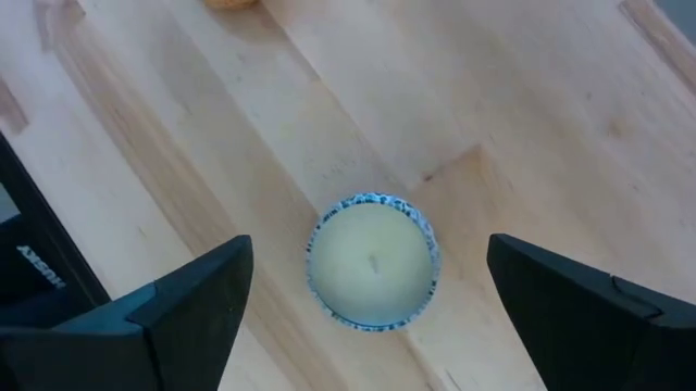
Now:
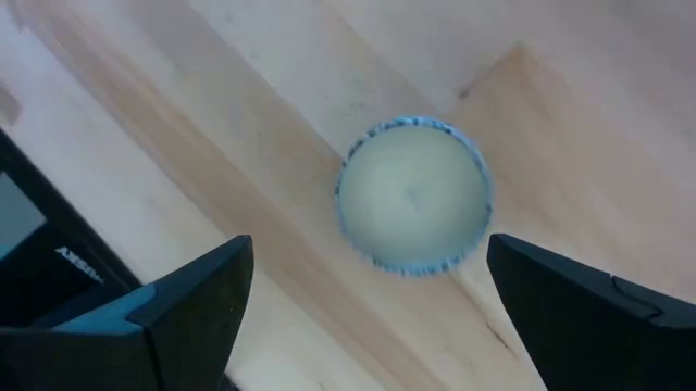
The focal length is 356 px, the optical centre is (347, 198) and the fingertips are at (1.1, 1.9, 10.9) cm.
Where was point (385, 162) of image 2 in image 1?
[353, 231]
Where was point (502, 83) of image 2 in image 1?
[461, 175]
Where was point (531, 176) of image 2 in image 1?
[476, 256]
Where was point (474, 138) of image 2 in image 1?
[430, 217]
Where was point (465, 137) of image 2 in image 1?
[422, 218]
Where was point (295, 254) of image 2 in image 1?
[262, 295]
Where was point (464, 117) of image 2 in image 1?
[426, 197]
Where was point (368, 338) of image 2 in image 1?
[317, 382]
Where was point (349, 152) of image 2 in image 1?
[324, 217]
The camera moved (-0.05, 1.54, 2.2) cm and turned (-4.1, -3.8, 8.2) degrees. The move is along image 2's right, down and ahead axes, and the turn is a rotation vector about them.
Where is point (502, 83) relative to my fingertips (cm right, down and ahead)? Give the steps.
Same point in image 1: (461, 175)
Lens distortion: small
Corrected for the turn = (461, 175) rotated by (4.1, 3.8, -8.2) degrees = (482, 130)
Parallax in y = 130 − 83 = 47 px
Pixels from centre = 130 − 198 = -68 px
Depth = (focal length × move down − pixels from centre × move ahead) ÷ parallax = (356 × 1.54 − (-68) × 2.2) ÷ 47 = (548.24 − (-149.6)) ÷ 47 = 697.84 ÷ 47 = 14.8 cm
Right of the camera = (x − centre x) × depth ÷ focal length = (502 − 347) × 14.8 ÷ 356 = 6.4 cm
Down from the camera = (y − centre y) × depth ÷ focal length = (83 − 198) × 14.8 ÷ 356 = -4.8 cm
Offset = (right, down, depth) − fingertips = (6.4, -4.8, 14.8) − (1.1, 1.9, 10.9) = (5.3, -6.7, 3.9) cm
Between the fingers? no
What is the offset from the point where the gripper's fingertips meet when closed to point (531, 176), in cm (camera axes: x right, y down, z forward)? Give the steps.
Same point in image 1: (476, 256)
Lens distortion: small
Corrected for the turn = (476, 256) rotated by (4.1, 3.8, -8.2) degrees = (508, 210)
Parallax in y = 210 − 176 = 34 px
Pixels from centre = 210 − 198 = 12 px
Depth = (focal length × move down − pixels from centre × move ahead) ÷ parallax = (356 × 1.54 − 12 × 2.2) ÷ 34 = (548.24 − 26.4) ÷ 34 = 521.84 ÷ 34 = 15.3 cm
Right of the camera = (x − centre x) × depth ÷ focal length = (531 − 347) × 15.3 ÷ 356 = 7.9 cm
Down from the camera = (y − centre y) × depth ÷ focal length = (176 − 198) × 15.3 ÷ 356 = -0.9 cm
Offset = (right, down, depth) − fingertips = (7.9, -0.9, 15.3) − (1.1, 1.9, 10.9) = (6.8, -2.8, 4.4) cm
Between the fingers? no
